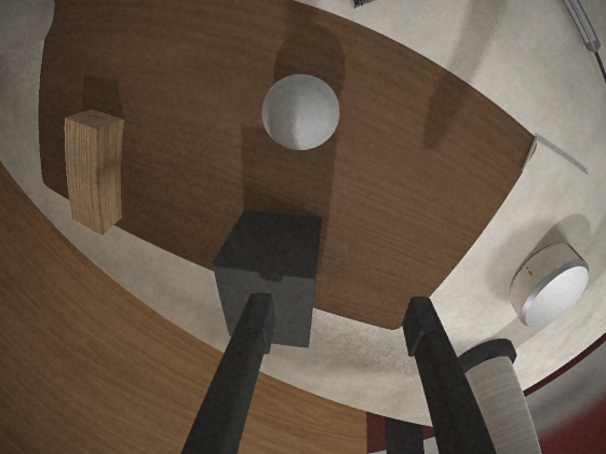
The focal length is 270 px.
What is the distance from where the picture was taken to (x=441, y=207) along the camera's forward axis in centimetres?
16.9

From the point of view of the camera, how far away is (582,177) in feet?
0.444

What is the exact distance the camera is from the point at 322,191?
17.4cm

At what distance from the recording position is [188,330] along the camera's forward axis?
28.4 centimetres

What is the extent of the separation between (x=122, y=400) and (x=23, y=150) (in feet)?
1.341

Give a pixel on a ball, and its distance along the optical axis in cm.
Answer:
[300, 112], 11.2 cm

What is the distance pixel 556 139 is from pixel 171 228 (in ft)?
1.013

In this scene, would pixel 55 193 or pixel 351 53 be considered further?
pixel 55 193

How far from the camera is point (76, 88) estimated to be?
0.480 ft

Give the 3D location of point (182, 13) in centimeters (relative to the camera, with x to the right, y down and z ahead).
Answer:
(-7.7, -13.0, 11.9)

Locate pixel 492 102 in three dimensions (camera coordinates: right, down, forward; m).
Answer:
(0.117, -0.076, 0.127)

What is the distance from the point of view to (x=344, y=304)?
8.96 inches

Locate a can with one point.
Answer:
[548, 285]

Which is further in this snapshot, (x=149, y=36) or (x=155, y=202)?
(x=155, y=202)

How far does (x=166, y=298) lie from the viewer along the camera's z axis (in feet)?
0.843

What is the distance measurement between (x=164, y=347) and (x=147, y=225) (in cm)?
37.2

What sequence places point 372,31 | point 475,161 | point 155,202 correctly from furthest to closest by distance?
1. point 155,202
2. point 475,161
3. point 372,31

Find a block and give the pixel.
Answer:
(273, 269)

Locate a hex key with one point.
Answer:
[551,148]

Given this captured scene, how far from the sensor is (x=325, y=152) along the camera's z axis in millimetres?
160

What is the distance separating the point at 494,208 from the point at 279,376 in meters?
0.311
